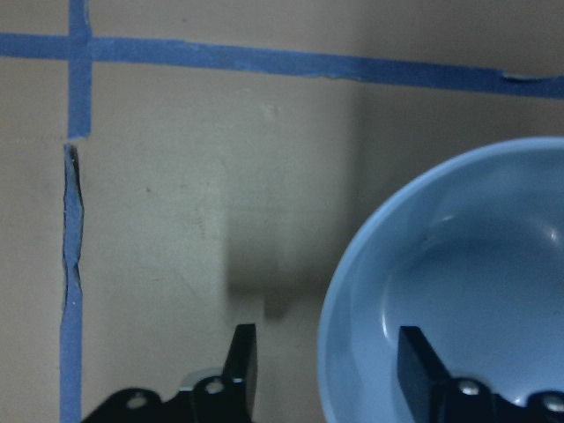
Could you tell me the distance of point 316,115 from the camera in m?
0.174

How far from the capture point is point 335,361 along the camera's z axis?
0.143 meters

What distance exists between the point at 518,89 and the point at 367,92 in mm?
63

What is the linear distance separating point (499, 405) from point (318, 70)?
0.441ft

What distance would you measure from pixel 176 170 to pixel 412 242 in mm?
104

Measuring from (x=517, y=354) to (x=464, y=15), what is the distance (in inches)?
5.66

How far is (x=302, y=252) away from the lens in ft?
0.599

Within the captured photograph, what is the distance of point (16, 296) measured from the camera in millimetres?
187

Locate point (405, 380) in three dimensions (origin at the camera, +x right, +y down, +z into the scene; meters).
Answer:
(0.043, 0.059, 0.145)

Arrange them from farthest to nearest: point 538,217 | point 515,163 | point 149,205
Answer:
point 149,205, point 538,217, point 515,163

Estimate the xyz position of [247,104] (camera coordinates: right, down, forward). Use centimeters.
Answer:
(-1.6, -4.6, 17.4)

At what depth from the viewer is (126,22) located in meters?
0.170

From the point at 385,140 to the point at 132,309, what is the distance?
0.447ft

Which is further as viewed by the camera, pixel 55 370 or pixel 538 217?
pixel 55 370

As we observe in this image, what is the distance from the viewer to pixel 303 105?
17.3cm

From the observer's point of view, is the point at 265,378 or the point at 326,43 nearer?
the point at 326,43

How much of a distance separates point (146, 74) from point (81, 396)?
15.2 centimetres

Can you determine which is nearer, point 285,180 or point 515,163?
point 515,163

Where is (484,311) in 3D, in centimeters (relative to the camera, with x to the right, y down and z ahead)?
(8.5, 4.2, 17.3)

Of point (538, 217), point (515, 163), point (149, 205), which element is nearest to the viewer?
point (515, 163)

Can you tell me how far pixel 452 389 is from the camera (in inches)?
4.36

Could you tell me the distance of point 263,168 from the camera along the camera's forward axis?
17.7cm

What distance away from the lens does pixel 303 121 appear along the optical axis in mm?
174
